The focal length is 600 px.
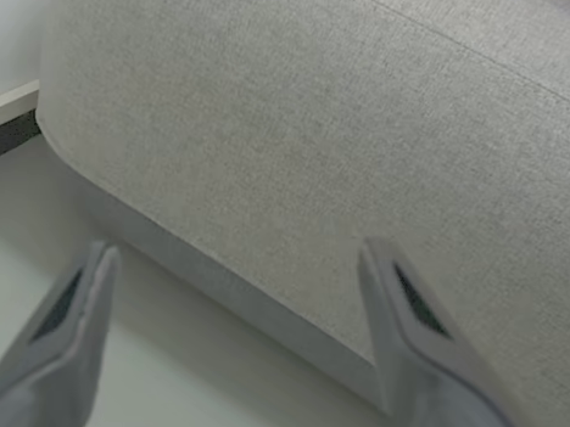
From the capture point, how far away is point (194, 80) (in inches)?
15.27

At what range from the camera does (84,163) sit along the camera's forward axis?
1.529 ft

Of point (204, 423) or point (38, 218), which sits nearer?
point (204, 423)

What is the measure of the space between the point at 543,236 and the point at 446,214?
0.053 metres

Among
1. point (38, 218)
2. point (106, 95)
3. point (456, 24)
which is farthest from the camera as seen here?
point (38, 218)

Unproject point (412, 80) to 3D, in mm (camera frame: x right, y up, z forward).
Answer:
(72, 76, 349)

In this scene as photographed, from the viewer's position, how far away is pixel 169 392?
1.574ft

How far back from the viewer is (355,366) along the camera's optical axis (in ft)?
1.506

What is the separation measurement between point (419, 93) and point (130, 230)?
267 mm

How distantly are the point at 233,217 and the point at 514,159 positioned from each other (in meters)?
0.185

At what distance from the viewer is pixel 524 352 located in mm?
379

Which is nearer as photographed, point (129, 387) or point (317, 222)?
point (317, 222)

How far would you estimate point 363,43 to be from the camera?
13.91 inches

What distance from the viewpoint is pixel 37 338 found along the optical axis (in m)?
0.080

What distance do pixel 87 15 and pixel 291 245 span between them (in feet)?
0.708

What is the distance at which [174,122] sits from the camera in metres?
0.407

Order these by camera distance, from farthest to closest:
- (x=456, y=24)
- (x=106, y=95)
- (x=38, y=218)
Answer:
(x=38, y=218) → (x=106, y=95) → (x=456, y=24)

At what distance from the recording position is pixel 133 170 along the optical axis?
1.464 feet

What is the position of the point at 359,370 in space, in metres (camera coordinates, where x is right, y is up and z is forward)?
(0.056, -0.119, 0.459)

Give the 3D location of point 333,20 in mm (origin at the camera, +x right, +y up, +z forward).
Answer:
(28, 115, 356)

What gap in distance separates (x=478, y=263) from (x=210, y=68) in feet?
0.669

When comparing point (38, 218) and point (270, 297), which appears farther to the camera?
point (38, 218)

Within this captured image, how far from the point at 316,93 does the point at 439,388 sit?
0.301 metres
